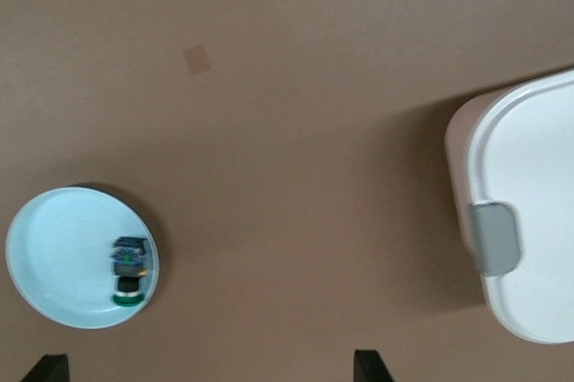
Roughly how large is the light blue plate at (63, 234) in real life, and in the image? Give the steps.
Physical span ~ 18.5 cm
Edge pixels: (6, 257), (157, 257)
Span in the image = 157 - 6 = 151 px
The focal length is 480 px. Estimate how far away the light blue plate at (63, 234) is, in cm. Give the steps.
Depth = focal length * physical span / span in the image = 480 * 18.5 / 151 = 58.8 cm
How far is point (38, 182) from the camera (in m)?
0.573
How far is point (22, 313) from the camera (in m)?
0.619
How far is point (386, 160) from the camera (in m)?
0.542
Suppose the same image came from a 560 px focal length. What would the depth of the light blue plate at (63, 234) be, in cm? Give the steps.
Depth = focal length * physical span / span in the image = 560 * 18.5 / 151 = 68.6 cm
